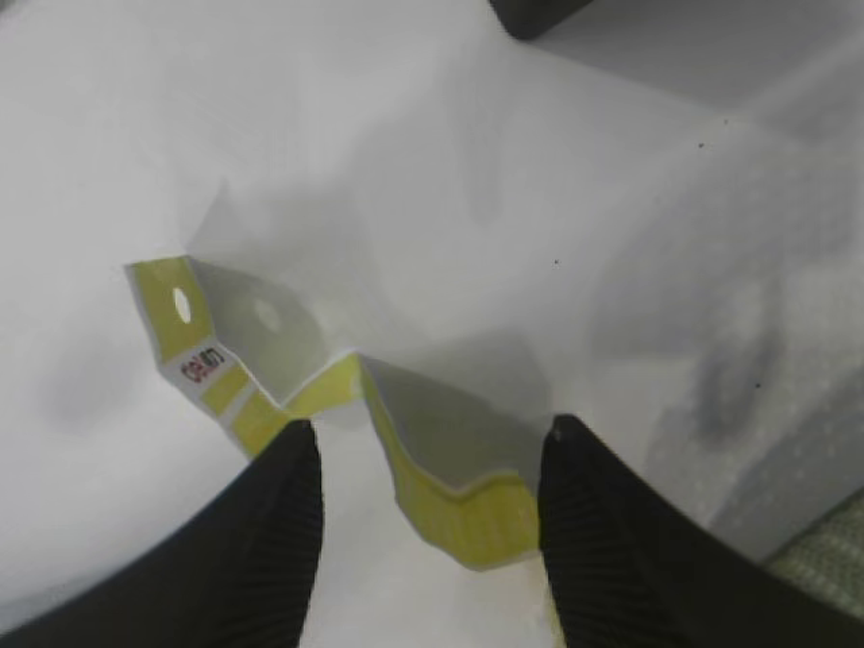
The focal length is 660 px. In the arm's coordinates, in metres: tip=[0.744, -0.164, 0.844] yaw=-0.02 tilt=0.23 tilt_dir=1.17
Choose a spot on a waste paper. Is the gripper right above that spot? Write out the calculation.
Waste paper: at (338, 405)
Spot straight below the gripper: (408, 360)
Offset right in the picture ≈ -0.018 m
Offset up in the picture ≈ -0.010 m
Picture right, in the arm's axes = (cos(yaw), sin(yaw)) = (cos(-0.02), sin(-0.02)) = (1.000, -0.020)
Picture up, in the arm's axes = (-sin(yaw), cos(yaw)) = (0.020, 1.000)
Move = offset right · picture right + offset up · picture up = -0.018 · (1.000, -0.020) + (-0.010) · (0.020, 1.000) = (-0.018, -0.010) m
Target = tip + move = (0.744, -0.164) + (-0.018, -0.010) = (0.726, -0.174) m
Distance to move = √((-0.018)² + (-0.010)²) = 0.021 m
Lined up (within 0.02 m)? 0.021 ≥ 0.02, so no
